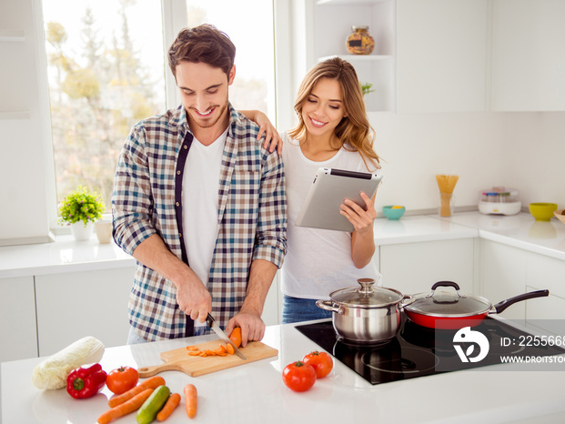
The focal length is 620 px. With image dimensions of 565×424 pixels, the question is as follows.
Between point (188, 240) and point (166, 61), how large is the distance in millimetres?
1850

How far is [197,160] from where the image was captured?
1768mm

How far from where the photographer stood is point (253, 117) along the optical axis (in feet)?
6.72

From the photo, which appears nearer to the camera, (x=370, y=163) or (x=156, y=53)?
(x=370, y=163)

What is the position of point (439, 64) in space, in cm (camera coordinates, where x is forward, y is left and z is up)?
(330, -85, 80)

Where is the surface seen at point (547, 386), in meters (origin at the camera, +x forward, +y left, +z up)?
(1.34, -0.58, -0.38)

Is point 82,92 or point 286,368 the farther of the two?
point 82,92

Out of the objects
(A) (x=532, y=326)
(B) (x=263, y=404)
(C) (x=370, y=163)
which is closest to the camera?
(B) (x=263, y=404)

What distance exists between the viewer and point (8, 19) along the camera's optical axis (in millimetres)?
2958

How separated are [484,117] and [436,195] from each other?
0.56 metres

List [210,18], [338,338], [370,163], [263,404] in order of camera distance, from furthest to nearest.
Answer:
1. [210,18]
2. [370,163]
3. [338,338]
4. [263,404]

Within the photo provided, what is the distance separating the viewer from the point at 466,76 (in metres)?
3.38

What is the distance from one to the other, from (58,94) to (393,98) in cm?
174

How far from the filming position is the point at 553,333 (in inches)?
110

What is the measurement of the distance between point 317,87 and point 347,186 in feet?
1.39

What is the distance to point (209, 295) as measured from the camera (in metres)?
1.59

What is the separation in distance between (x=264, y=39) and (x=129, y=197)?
6.79ft

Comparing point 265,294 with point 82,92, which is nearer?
point 265,294

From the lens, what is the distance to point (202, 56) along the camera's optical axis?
1.64 metres

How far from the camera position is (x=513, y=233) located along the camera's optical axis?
3.04 m

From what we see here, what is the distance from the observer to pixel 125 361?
1.51m

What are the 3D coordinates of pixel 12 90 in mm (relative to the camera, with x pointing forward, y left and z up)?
(2940, 1283, 577)

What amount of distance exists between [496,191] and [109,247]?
7.45 feet
